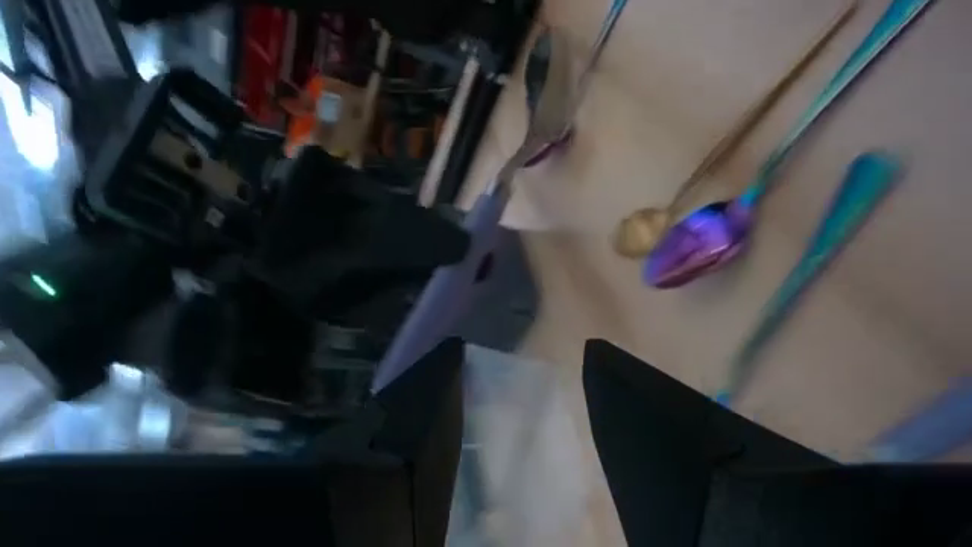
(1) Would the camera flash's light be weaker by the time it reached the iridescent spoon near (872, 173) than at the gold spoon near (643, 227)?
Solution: no
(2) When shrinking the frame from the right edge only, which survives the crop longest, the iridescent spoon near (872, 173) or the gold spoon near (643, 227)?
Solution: the gold spoon
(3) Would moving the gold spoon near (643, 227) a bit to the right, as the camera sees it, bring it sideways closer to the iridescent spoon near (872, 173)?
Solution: yes
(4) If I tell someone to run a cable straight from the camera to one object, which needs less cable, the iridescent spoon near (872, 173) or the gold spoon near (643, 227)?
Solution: the iridescent spoon
